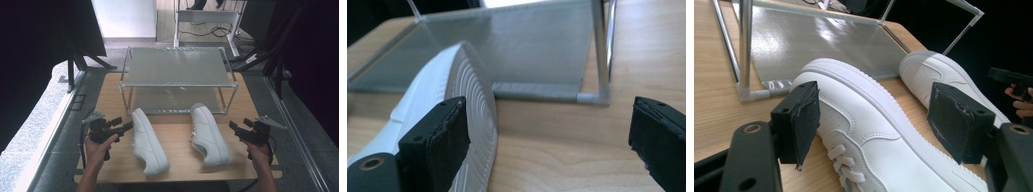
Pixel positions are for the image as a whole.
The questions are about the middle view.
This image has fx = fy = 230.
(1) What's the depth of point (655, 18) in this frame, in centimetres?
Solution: Somewhere near 33.0 centimetres.
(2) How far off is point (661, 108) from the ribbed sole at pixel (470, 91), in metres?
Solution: Around 0.155 metres, point to point.
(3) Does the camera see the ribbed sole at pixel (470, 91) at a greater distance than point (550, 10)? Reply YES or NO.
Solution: NO
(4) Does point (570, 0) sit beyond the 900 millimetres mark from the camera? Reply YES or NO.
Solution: NO
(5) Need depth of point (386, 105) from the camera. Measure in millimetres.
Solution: The depth is 363 millimetres.
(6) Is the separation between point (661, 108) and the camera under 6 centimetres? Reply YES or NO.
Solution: NO
